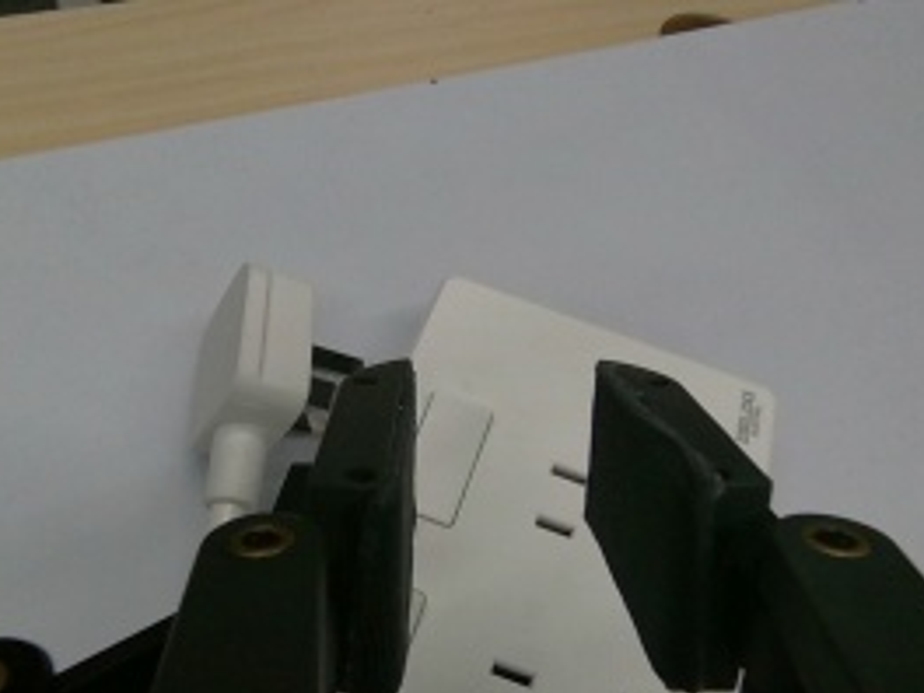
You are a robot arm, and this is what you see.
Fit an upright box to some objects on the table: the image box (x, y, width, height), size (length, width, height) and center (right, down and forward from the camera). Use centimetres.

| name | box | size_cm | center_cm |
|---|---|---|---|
| white power plug | [192, 266, 120, 266] | [5.1, 2.4, 3.5] | [-4.5, 1.5, 16.6] |

